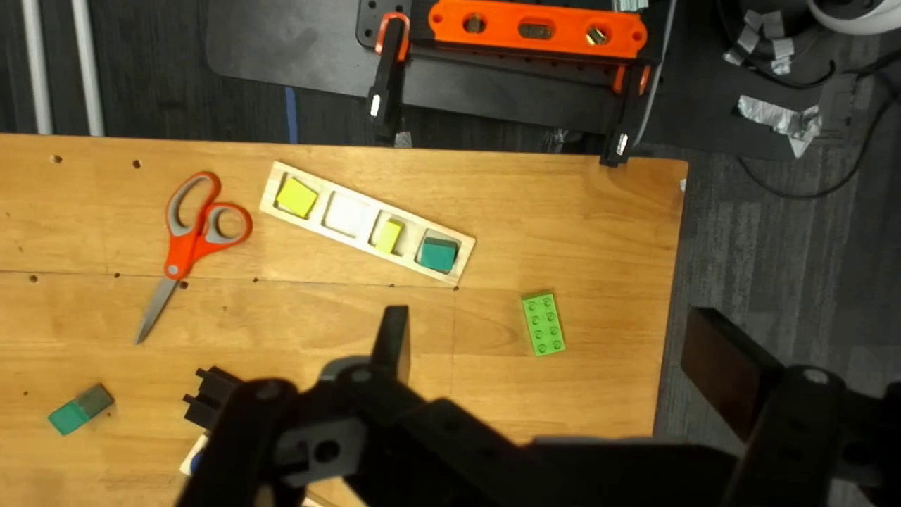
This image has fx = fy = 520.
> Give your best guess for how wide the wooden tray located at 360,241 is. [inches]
2.1 inches
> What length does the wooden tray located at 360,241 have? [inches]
8.5 inches
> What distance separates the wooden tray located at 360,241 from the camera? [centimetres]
52.9 centimetres
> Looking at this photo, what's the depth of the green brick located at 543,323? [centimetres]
53.5 centimetres
